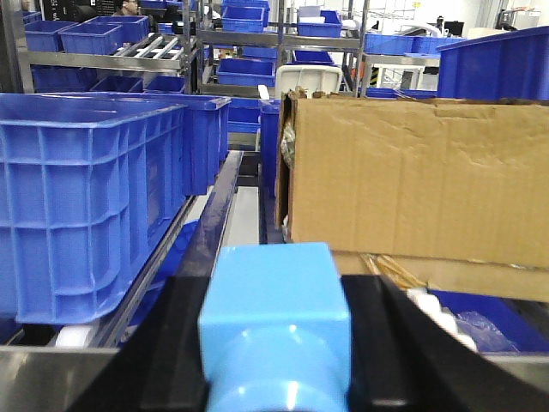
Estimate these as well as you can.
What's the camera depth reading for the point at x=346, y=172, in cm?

42.9 centimetres

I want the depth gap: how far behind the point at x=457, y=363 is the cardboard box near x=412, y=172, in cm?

35.1 centimetres

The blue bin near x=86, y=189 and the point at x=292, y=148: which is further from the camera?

the point at x=292, y=148

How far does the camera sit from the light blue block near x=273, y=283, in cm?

9.3 centimetres

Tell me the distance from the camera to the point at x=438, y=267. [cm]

44.8 centimetres

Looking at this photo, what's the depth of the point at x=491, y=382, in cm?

6.7 centimetres

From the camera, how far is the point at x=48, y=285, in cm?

33.6 centimetres

